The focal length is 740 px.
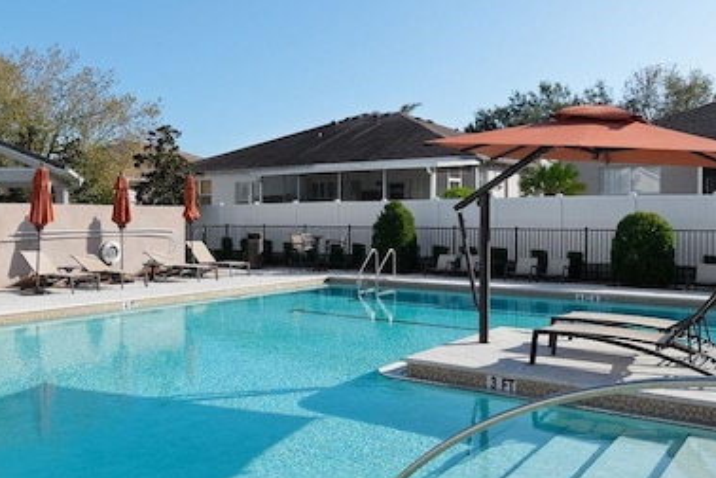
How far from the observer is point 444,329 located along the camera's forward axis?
12439 mm

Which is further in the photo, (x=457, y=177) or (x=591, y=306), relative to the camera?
(x=457, y=177)

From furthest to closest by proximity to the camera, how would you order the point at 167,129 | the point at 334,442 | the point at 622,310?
the point at 167,129, the point at 622,310, the point at 334,442

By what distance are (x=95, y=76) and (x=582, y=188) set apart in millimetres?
24736

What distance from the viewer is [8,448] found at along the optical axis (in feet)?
19.8

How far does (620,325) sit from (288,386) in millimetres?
3729

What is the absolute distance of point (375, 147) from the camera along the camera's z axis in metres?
28.3

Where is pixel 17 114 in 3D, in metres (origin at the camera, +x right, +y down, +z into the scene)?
(-16.26, -5.94, 34.17)

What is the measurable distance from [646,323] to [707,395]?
1.60 meters

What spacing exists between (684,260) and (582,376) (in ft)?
41.1

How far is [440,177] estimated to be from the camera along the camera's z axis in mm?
28902

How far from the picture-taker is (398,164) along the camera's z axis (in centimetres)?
2624

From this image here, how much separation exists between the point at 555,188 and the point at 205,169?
16.6 meters

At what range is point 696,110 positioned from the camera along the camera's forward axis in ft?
82.6

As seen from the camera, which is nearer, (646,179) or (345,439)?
(345,439)

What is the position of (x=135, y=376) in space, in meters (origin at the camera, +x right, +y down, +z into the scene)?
(-2.72, 1.67, 8.85)

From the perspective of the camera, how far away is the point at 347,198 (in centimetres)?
3166

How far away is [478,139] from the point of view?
8.30 meters

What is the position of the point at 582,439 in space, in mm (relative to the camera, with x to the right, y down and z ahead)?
(1893, 1699, 6511)

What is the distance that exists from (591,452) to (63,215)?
14915 millimetres

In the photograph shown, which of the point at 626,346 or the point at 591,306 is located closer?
the point at 626,346

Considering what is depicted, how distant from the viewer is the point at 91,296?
1485 cm

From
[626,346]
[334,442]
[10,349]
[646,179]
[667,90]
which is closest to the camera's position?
[334,442]
